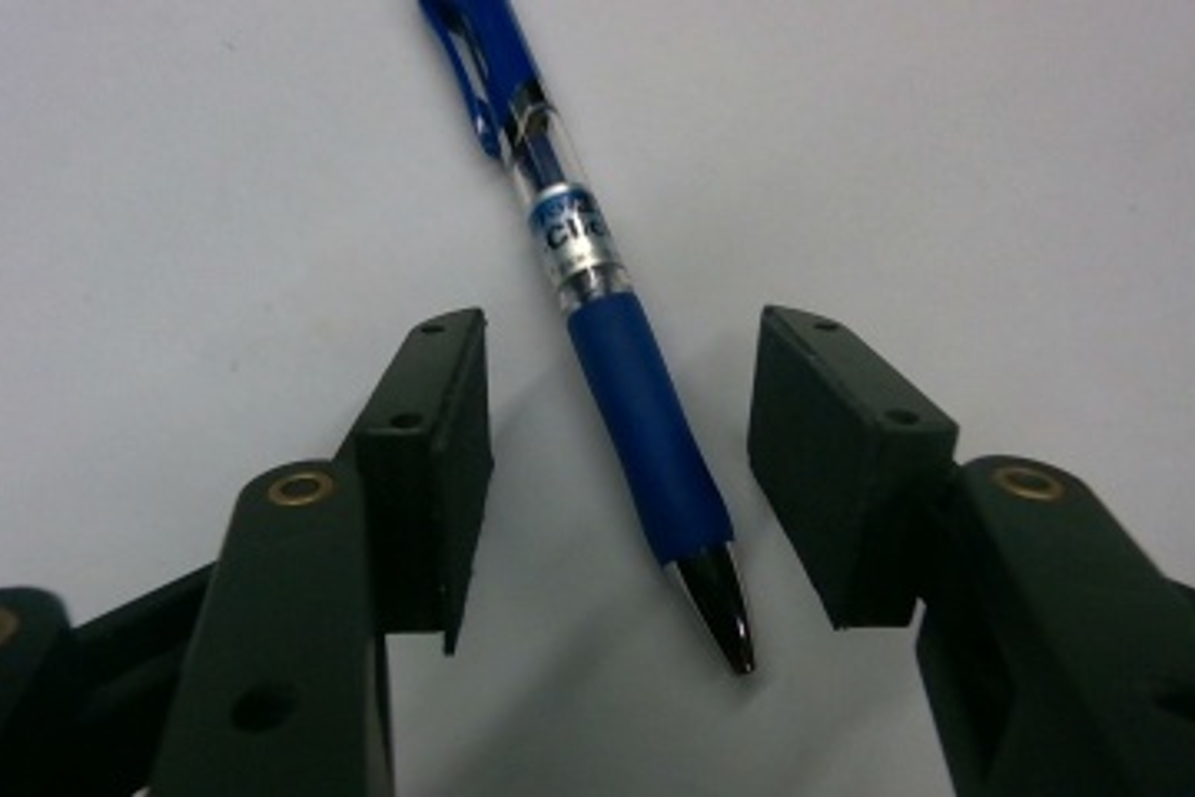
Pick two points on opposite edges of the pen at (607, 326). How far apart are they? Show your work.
Actual span ≈ 1.1 cm
Endpoints: (574, 341), (641, 312)
Apparent span = √((641 - 574)² + (341 - 312)²) = 73 px
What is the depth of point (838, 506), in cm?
7.8
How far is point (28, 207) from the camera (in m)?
0.13
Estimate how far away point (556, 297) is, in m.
0.12
